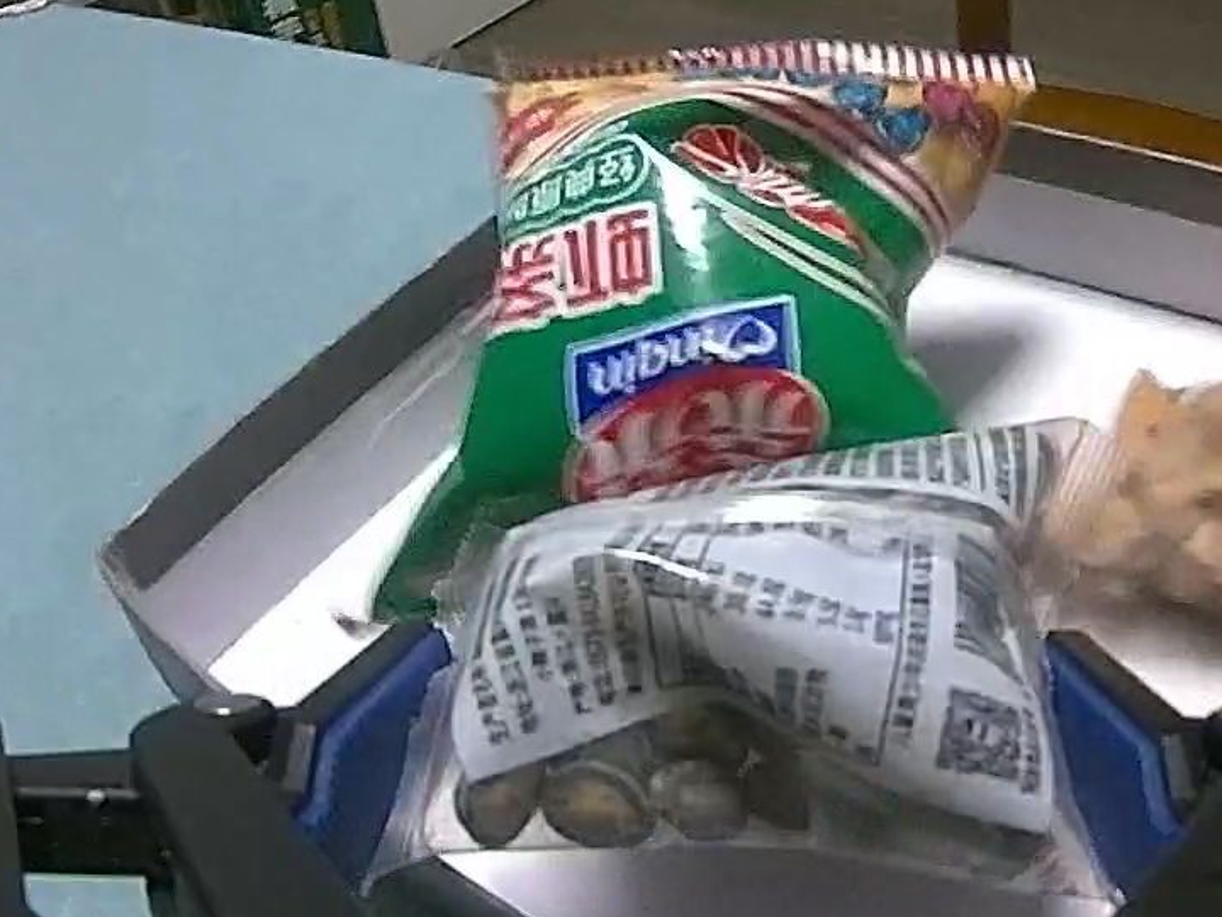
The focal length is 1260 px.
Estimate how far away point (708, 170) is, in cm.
19.6
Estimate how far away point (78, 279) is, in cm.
34.5
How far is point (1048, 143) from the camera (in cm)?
26.2
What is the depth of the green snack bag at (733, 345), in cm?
19.5
